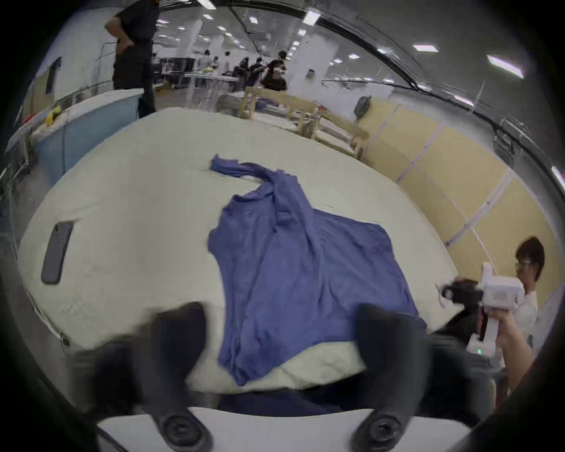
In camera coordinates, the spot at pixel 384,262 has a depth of 43 centimeters.
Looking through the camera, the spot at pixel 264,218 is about 39 centimeters away.
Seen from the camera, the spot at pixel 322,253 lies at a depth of 38 centimeters.
